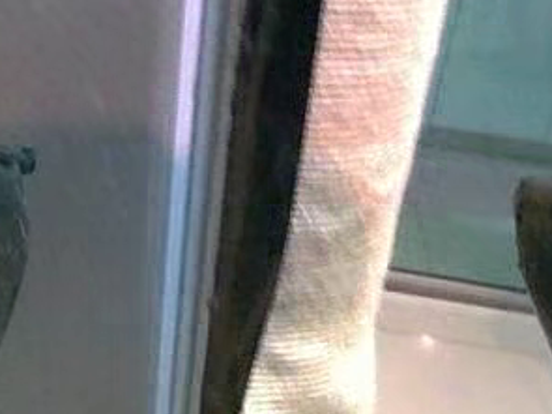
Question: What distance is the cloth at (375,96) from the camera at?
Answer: 12.1 centimeters.

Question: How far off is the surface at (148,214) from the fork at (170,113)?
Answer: No fork visible.

